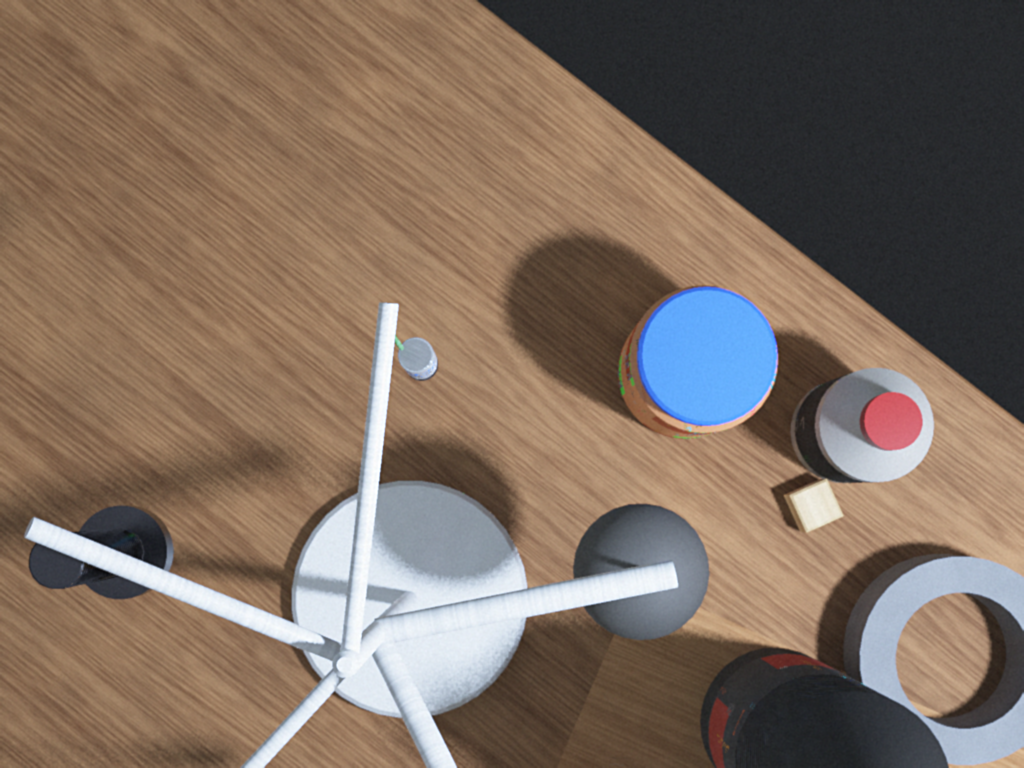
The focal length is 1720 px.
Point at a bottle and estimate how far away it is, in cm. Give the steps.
Position in the image: (863, 427)
Edge pixels: (862, 369), (862, 482)
Size in pixels = 482 − 369 = 113 px
True size ≈ 6.0 cm
Distance = focal length × true size / size in pixels = 1720 × 6.0 / 113 = 91.3 cm
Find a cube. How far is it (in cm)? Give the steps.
Position in the image: (813, 505)
Edge pixels: (792, 514), (834, 496)
Size in pixels = √((834 − 792)² + (514 − 496)²) = 46 px
True size ≈ 2.7 cm
Distance = focal length × true size / size in pixels = 1720 × 2.7 / 46 = 101.0 cm
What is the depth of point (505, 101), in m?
1.034
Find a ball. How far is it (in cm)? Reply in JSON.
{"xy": [639, 546], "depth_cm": 81.6}
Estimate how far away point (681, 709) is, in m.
1.010
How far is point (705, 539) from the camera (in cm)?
101.7
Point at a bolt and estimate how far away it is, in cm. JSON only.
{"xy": [122, 536], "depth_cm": 67.5}
